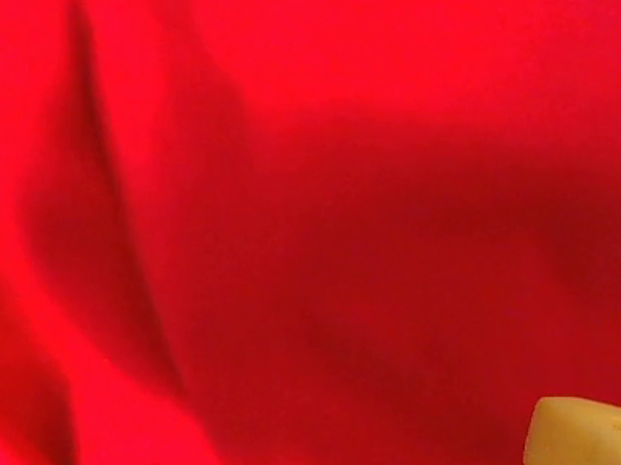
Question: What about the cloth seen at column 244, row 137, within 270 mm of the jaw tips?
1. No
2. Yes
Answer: 2

